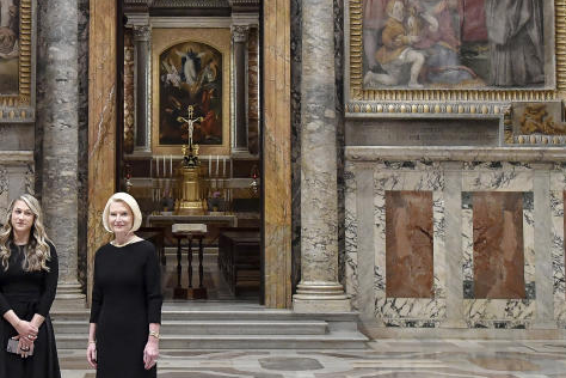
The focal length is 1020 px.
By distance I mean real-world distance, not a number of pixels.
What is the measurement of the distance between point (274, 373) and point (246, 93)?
12263mm

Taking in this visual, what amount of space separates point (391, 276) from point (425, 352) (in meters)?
1.36

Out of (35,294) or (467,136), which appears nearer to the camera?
(35,294)

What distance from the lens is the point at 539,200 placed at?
11895 mm

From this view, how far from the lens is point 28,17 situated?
38.9 feet

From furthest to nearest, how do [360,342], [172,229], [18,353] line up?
[172,229], [360,342], [18,353]

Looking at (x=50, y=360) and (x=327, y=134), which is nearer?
(x=50, y=360)

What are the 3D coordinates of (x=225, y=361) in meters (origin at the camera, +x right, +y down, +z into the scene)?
(-0.56, 1.64, 9.82)

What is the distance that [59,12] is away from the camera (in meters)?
11.2

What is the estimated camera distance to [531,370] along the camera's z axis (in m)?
9.64

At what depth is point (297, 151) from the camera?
1152cm

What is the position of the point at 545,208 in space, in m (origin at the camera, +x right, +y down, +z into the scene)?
(2.95, 0.21, 11.90)

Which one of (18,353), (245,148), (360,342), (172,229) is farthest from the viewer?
(245,148)

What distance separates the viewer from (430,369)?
958 centimetres

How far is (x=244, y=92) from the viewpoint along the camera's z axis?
2094 cm

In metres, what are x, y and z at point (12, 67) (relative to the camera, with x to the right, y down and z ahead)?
(-3.22, -1.44, 11.90)

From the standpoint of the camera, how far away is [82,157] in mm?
11381

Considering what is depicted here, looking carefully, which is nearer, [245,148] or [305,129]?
[305,129]

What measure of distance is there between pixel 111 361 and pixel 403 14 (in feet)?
26.1

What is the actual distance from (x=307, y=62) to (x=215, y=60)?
1013cm

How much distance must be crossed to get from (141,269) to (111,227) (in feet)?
0.85

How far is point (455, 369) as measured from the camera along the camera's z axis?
9.61 m

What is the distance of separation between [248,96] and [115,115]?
955 cm
